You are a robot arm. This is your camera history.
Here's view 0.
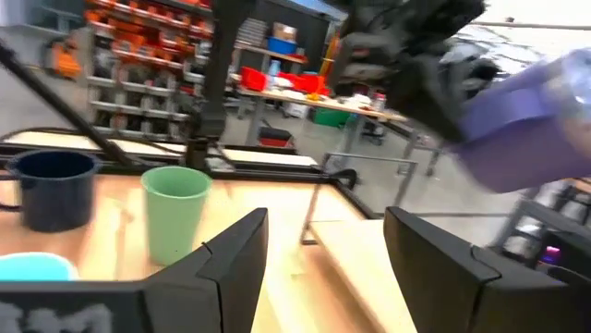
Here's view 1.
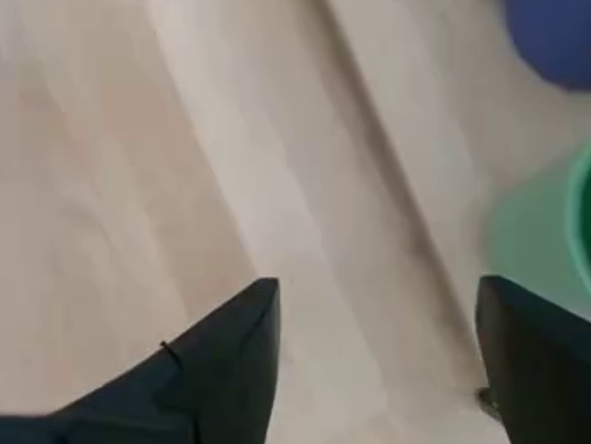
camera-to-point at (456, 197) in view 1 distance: 0.3 metres
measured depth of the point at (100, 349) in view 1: 0.3 metres
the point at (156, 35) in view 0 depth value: 1.9 metres
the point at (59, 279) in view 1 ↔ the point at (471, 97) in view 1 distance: 0.3 metres
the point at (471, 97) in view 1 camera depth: 0.3 metres
